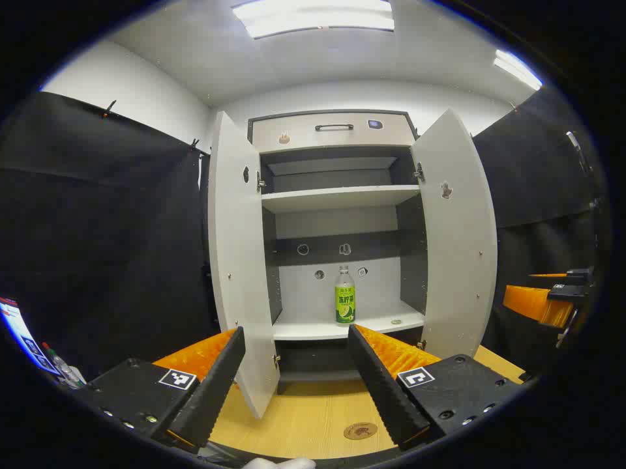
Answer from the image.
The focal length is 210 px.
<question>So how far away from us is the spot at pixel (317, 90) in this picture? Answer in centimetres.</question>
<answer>Looks like 146.1 centimetres.</answer>
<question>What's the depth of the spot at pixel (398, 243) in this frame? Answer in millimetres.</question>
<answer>The depth is 776 millimetres.</answer>
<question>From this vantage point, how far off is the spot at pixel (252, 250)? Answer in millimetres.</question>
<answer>Its depth is about 438 millimetres.</answer>
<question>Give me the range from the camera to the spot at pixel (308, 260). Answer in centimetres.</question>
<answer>Maybe 77.2 centimetres.</answer>
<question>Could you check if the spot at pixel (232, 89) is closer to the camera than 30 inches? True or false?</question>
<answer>False.</answer>
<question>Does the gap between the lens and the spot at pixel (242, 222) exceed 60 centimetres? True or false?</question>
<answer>False.</answer>
